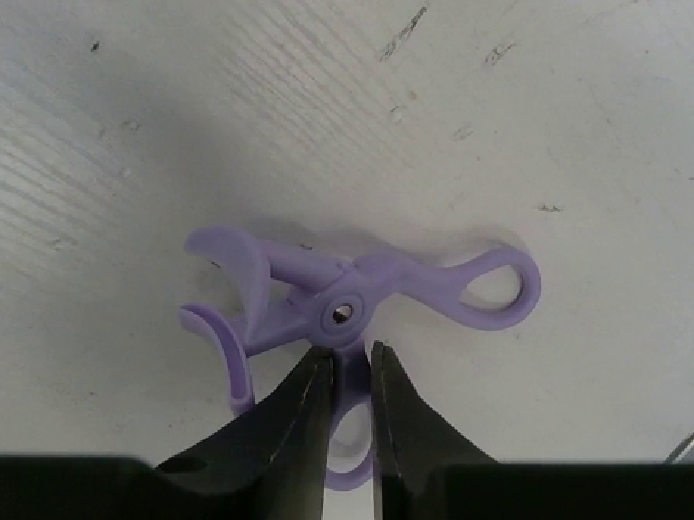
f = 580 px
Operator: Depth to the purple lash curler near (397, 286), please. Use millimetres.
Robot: That's 148 millimetres.
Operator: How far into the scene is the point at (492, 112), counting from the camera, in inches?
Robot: Around 5.7 inches.
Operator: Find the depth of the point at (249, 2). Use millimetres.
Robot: I'd say 122 millimetres.
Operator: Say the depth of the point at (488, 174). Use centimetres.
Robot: I'd estimate 15.1 centimetres.
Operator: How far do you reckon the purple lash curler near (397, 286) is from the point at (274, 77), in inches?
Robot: Roughly 2.3 inches in a straight line.
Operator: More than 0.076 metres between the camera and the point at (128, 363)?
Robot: Yes.
